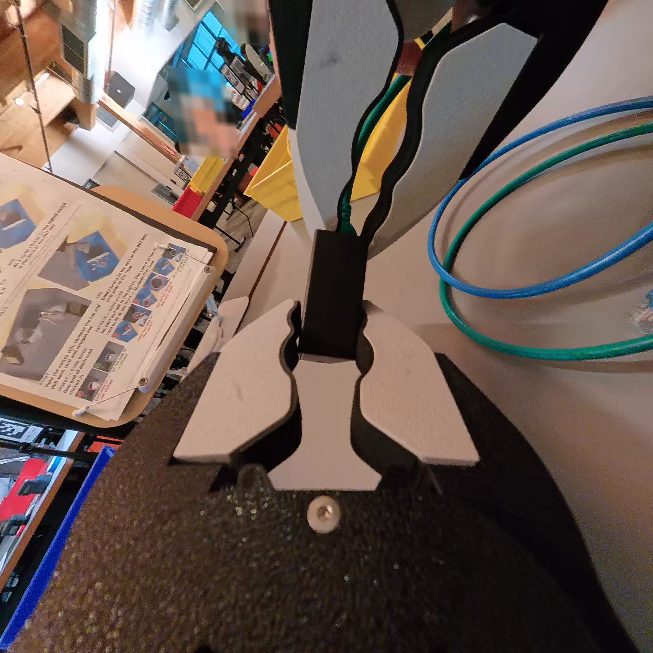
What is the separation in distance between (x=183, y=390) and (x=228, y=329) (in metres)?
0.489

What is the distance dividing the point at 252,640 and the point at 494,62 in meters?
0.146

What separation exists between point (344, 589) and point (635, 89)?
34.1 cm

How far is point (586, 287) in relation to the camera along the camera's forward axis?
16.3 centimetres

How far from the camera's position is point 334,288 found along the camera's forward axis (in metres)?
0.112

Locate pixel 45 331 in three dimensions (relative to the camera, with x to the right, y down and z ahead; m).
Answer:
(-0.389, 0.007, 0.379)

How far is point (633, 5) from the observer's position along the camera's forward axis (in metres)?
0.230

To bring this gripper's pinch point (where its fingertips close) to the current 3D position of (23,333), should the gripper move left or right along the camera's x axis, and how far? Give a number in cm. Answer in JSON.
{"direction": "left", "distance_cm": 41.1}

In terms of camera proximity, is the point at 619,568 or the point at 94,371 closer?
the point at 619,568

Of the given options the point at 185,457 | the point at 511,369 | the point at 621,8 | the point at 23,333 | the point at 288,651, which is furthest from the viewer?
the point at 23,333

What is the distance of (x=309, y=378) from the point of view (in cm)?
30.4

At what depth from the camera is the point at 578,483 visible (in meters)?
0.130

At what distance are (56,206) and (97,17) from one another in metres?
5.405

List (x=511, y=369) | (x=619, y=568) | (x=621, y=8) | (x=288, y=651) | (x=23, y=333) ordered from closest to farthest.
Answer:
(x=288, y=651), (x=619, y=568), (x=511, y=369), (x=621, y=8), (x=23, y=333)

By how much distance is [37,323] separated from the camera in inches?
14.91

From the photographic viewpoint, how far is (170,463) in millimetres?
61

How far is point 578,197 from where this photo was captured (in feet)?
0.624

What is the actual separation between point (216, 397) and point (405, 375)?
0.182 ft

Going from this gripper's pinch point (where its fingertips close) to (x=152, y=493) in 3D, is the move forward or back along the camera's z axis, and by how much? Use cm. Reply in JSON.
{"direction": "back", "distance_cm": 8.8}

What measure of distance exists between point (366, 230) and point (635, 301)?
0.489 feet

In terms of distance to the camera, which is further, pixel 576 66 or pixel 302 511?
pixel 576 66

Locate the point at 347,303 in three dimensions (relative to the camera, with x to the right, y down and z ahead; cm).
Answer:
(0.8, -0.9, 11.2)

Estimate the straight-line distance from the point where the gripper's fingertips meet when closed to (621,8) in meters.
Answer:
0.379

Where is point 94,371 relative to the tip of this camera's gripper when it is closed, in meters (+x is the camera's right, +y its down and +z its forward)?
(-0.323, 0.073, 0.239)

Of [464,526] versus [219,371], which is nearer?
[464,526]

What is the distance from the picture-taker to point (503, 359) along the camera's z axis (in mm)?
176

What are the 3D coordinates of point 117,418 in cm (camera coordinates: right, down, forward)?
(-28.5, 12.5, 37.4)
